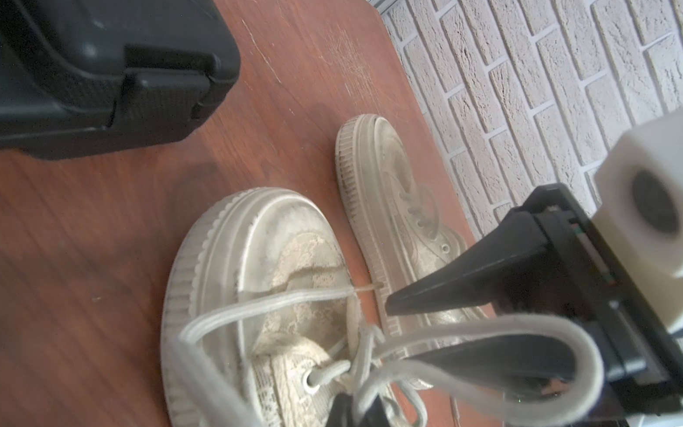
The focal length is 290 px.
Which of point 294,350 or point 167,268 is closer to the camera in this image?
point 294,350

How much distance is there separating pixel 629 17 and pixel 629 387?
2.176ft

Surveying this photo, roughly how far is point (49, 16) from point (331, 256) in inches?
4.88

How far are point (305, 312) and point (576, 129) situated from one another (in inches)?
26.67

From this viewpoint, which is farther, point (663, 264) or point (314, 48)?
point (314, 48)

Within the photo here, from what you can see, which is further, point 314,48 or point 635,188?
point 314,48

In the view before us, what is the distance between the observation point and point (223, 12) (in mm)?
242

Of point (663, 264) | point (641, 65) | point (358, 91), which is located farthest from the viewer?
point (641, 65)

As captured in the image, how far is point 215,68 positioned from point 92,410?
0.127 meters

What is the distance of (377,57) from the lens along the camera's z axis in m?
0.537

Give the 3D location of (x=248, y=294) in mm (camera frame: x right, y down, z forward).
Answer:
(-35, 29, 114)

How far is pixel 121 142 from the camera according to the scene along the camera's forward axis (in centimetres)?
12.6

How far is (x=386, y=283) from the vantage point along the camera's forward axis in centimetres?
25.5

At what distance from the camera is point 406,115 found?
552 millimetres

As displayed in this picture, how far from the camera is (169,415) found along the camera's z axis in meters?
0.119

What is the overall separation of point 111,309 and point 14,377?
0.030 m

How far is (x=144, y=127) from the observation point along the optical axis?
0.122 metres

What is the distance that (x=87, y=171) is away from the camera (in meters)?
0.132

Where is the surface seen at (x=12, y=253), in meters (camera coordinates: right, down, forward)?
(-0.112, 0.013, 0.106)

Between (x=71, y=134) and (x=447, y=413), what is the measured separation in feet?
1.144

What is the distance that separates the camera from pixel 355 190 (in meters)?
0.263

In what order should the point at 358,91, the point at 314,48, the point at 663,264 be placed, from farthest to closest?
1. the point at 358,91
2. the point at 314,48
3. the point at 663,264

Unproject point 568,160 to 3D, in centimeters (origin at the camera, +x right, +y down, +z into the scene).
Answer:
(46.5, -10.1, 58.2)
